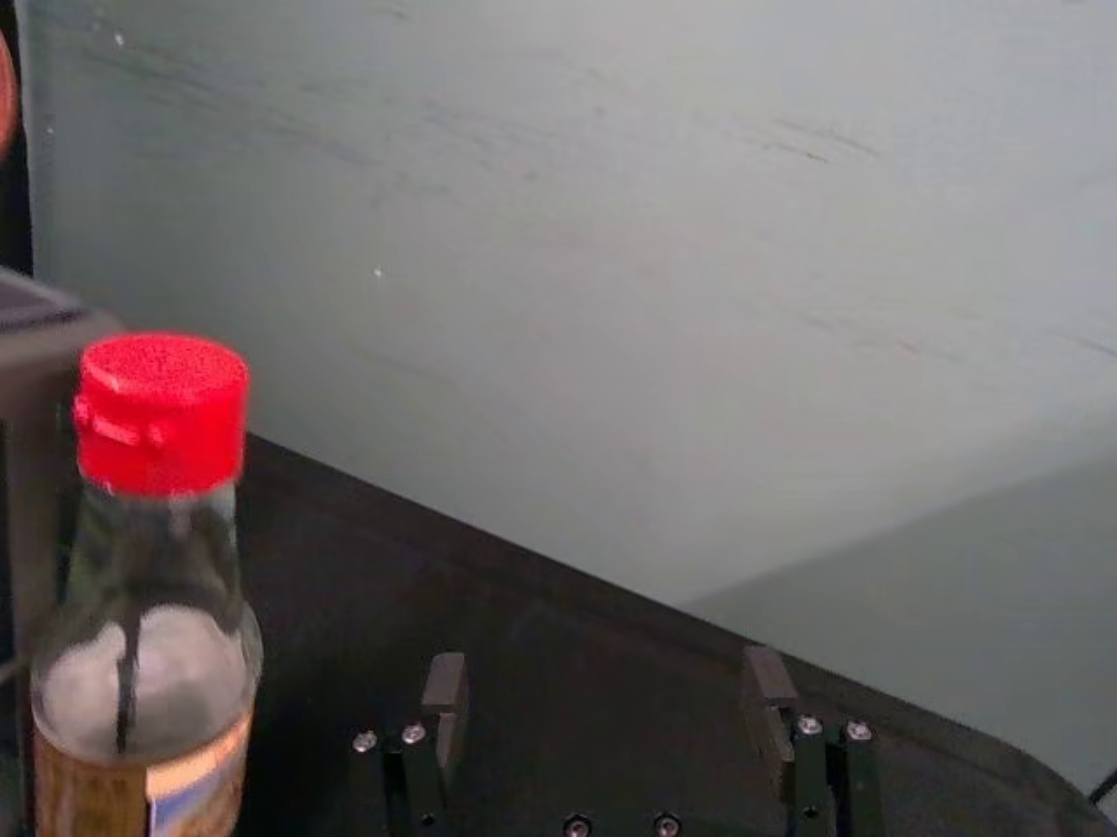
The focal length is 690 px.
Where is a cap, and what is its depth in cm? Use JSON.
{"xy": [161, 401], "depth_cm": 12.1}
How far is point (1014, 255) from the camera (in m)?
0.550
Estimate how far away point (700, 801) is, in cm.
28.3
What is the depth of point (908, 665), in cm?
69.1
